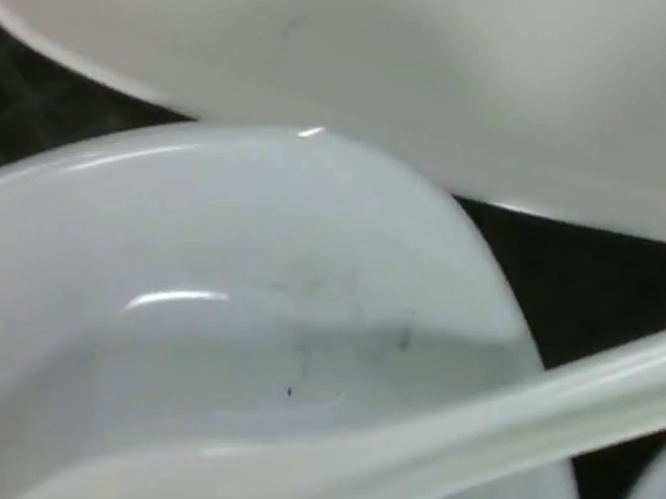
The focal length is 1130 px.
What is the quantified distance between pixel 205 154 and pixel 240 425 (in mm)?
48

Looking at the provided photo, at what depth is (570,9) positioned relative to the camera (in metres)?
0.208

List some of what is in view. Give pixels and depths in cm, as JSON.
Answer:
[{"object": "spoon", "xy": [327, 479], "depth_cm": 19.8}]

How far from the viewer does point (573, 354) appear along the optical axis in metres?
0.207

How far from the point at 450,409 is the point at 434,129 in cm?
5.2

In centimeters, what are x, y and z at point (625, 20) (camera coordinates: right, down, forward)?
(5.4, -4.2, 20.8)

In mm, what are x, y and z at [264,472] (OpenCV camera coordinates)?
(-12, 40, 200)

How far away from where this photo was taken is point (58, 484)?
0.654ft

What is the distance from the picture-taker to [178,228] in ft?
0.642

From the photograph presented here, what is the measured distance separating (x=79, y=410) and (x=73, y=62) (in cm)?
6.0

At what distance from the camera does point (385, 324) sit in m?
0.195

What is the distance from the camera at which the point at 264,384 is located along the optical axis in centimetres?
20.0

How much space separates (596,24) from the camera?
208 millimetres

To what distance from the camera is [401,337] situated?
194mm

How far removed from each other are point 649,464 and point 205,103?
4.09 inches
